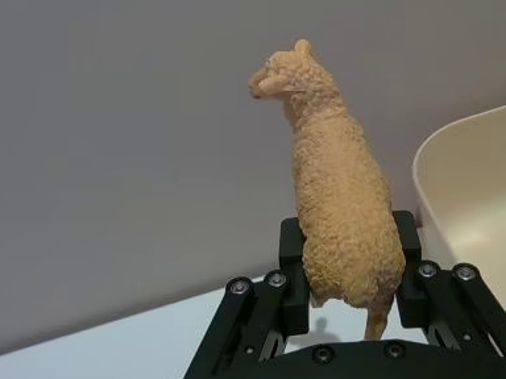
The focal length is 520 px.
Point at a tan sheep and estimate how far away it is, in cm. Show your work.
Position in the image: (332, 188)
Opposite edges: (295, 202), (384, 176)
Apparent size = √((384 - 295)² + (202 - 176)²) = 93 px
True size ≈ 2.9 cm
Distance = focal length × true size / apparent size = 520 × 2.9 / 93 = 16.2 cm
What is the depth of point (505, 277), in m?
0.302
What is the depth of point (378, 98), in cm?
30.5
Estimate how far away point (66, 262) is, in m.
0.294
